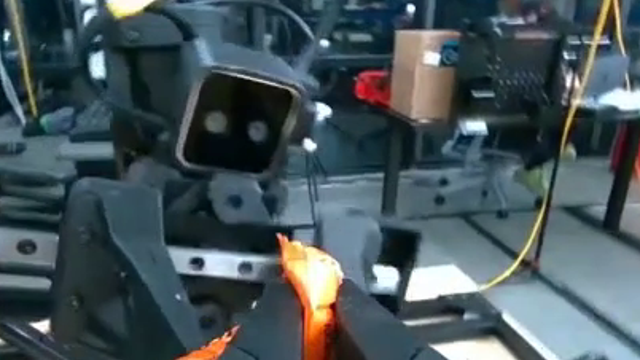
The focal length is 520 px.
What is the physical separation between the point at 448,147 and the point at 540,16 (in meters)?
1.532

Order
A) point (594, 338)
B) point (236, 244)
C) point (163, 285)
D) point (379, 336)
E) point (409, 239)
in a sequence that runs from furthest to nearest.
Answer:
point (594, 338), point (409, 239), point (236, 244), point (163, 285), point (379, 336)

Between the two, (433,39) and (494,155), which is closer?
(433,39)

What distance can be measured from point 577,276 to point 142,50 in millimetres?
2839

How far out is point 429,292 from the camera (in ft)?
2.471

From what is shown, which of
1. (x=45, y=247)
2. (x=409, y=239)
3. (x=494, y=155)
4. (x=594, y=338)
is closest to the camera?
(x=45, y=247)

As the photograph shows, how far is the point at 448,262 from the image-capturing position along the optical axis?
2780 mm

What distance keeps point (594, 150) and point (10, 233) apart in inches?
180.33

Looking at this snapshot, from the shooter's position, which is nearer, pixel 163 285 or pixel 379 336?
pixel 379 336

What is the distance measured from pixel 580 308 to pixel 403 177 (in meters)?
1.608

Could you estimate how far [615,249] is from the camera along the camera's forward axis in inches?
118.03

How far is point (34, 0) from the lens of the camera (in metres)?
3.166

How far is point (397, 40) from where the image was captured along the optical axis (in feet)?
8.479

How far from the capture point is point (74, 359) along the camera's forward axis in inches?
20.81

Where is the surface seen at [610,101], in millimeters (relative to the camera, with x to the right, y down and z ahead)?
(1416, -381, 2694)

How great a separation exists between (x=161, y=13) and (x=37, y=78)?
3.410 m

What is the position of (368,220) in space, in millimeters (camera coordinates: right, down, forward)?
(19, 17, 213)

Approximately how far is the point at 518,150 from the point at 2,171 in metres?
3.676

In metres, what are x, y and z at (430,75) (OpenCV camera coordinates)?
(0.478, -0.454, 2.360)

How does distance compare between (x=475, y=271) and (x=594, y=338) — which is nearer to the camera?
(x=594, y=338)

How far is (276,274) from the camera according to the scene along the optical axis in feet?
0.686

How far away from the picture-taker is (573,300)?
244.4 centimetres

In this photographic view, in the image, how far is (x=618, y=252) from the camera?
295.4cm
